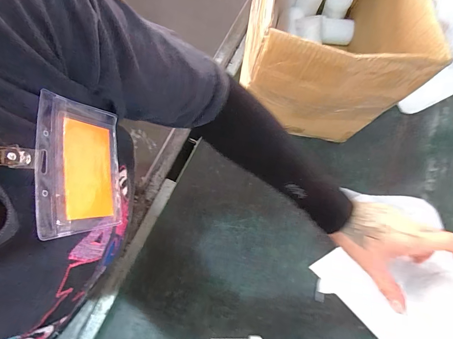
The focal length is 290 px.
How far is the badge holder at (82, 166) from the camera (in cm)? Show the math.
Edges: (46, 90), (50, 240)
Real size ≈ 12.0 cm
Apparent size = √((50 − 46)² + (240 − 90)²) = 150 px
Distance from the camera = focal length × real size ÷ apparent size = 290 × 12.0 ÷ 150 = 23.2 cm
